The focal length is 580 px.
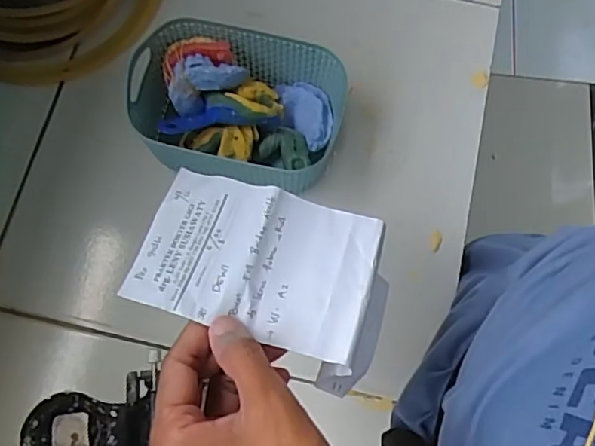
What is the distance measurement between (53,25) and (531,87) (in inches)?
48.33

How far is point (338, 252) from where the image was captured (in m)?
0.317

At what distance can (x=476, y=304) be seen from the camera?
0.420m

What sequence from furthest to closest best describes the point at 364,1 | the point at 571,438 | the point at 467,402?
the point at 364,1
the point at 467,402
the point at 571,438

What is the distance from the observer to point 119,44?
56.9 cm

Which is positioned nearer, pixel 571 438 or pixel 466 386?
pixel 571 438

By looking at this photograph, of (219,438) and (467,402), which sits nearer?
(219,438)

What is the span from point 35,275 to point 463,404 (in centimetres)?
56.8

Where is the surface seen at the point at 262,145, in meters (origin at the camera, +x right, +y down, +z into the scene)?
(-0.031, -0.069, 0.517)

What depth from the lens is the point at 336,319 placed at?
29.1cm

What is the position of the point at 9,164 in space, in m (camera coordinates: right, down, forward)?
(-0.268, -0.054, 0.543)

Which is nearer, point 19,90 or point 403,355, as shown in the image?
point 403,355

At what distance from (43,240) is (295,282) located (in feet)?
1.689

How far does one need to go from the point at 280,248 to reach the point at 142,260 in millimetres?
74

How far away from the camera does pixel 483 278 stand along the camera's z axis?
440 millimetres

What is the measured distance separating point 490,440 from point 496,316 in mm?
87

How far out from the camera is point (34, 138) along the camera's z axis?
0.550m

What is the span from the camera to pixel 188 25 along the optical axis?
1.610 feet

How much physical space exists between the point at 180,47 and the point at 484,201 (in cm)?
111.4

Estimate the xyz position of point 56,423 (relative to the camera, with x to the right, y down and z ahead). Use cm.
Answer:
(-15.0, 12.4, 36.2)

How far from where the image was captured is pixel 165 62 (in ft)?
1.602

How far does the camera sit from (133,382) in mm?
414

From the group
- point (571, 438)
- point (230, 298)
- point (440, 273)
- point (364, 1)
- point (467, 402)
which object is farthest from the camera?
point (364, 1)
